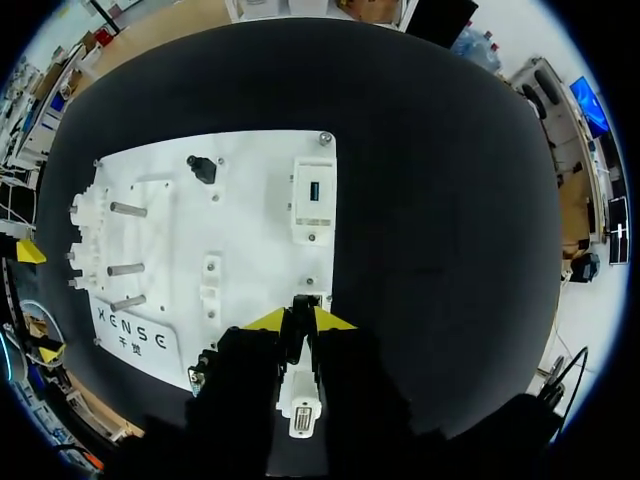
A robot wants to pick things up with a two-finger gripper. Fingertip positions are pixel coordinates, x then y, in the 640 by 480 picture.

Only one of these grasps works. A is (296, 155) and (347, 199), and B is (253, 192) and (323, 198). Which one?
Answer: A

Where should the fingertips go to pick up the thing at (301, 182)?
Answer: [[278, 197], [349, 198]]

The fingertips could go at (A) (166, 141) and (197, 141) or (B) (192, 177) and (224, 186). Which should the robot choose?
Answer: B

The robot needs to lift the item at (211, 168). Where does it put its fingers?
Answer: [[191, 172], [232, 177]]

